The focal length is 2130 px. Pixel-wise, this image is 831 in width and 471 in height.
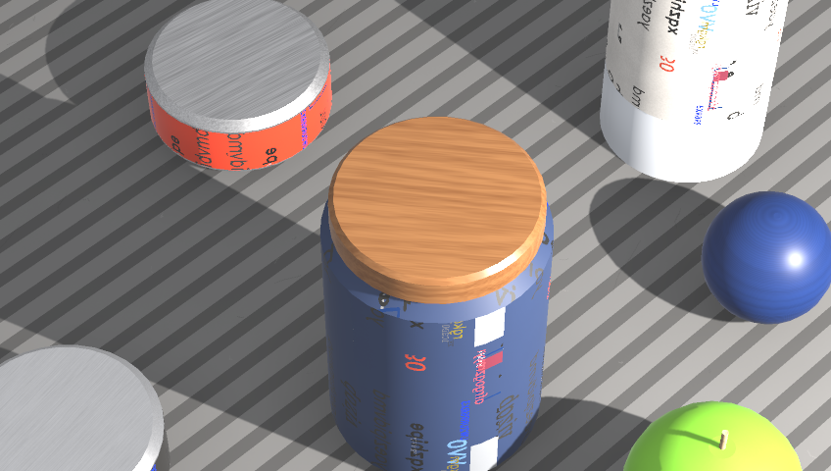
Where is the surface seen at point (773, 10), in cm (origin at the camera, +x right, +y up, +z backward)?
(15.1, 9.5, -89.9)

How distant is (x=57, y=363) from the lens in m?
0.866

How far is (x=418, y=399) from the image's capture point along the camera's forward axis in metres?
0.819

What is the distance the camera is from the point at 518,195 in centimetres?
79.0

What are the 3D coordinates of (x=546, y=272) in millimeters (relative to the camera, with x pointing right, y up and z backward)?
(49, -14, -801)

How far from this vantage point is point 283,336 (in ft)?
3.010

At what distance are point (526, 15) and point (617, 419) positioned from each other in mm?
236

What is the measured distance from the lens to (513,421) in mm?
853

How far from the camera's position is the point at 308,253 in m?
0.945

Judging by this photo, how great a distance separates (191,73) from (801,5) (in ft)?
0.991

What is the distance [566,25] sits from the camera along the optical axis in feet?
3.386

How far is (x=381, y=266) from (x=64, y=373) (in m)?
0.166

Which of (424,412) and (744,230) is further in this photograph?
(744,230)

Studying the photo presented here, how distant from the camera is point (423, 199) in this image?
0.789 meters

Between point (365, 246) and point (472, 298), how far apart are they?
1.72 inches

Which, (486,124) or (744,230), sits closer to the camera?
(744,230)
